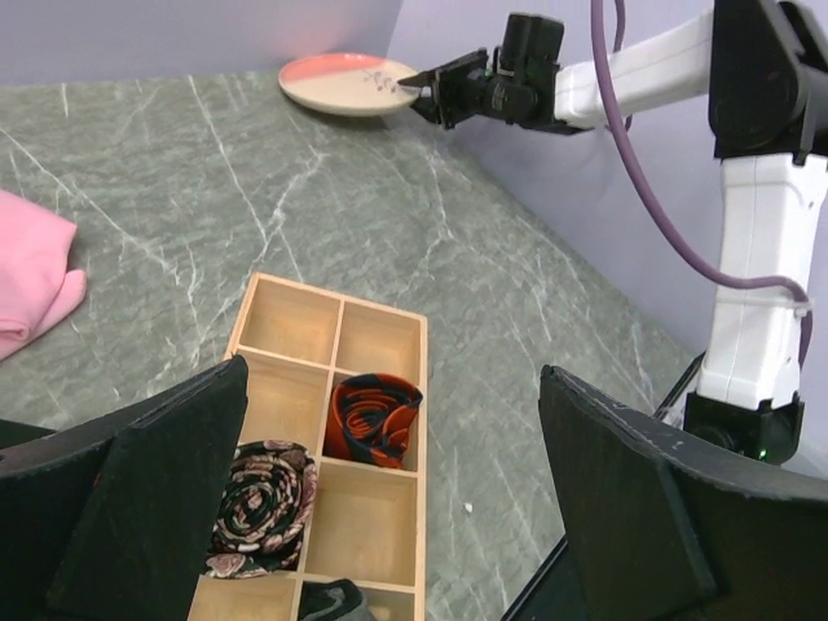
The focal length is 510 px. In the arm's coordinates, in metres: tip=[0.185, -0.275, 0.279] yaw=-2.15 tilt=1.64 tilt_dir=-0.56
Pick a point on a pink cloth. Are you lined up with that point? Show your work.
Pink cloth: at (39, 294)
Where the gripper would land if lowered vertically: (274, 566)
Gap right in the image: about -0.208 m
Gap up in the image: about 0.185 m
Image right, in the arm's axes = (cos(yaw), sin(yaw)) = (cos(-2.15), sin(-2.15)) = (-0.547, -0.837)
Image up, in the arm's axes = (-sin(yaw), cos(yaw)) = (0.837, -0.547)
Move = gap right * image right + gap up * image up = -0.208 * (-0.547, -0.837) + 0.185 * (0.837, -0.547) = (0.269, 0.073) m
Goal = tip + move = (0.185, -0.275) + (0.269, 0.073) = (0.454, -0.202) m
Length of the move = sqrt(0.269^2 + 0.073^2) = 0.279 m
Lined up (within 0.02 m)? 0.279 >= 0.02, so no
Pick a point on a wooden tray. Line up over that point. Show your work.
Wooden tray: at (303, 337)
Where the gripper would land if lowered vertically: (274, 566)
Gap right in the image: about -0.003 m
Gap up in the image: about 0.215 m
Image right, in the arm's axes = (cos(yaw), sin(yaw)) = (cos(-2.15), sin(-2.15)) = (-0.547, -0.837)
Image up, in the arm's axes = (-sin(yaw), cos(yaw)) = (0.837, -0.547)
Move = gap right * image right + gap up * image up = -0.003 * (-0.547, -0.837) + 0.215 * (0.837, -0.547) = (0.182, -0.115) m
Goal = tip + move = (0.185, -0.275) + (0.182, -0.115) = (0.367, -0.390) m
Length of the move = sqrt(0.182^2 + (-0.115)^2) = 0.215 m
Lined up to begin with (within 0.02 m)? 0.215 >= 0.02, so no
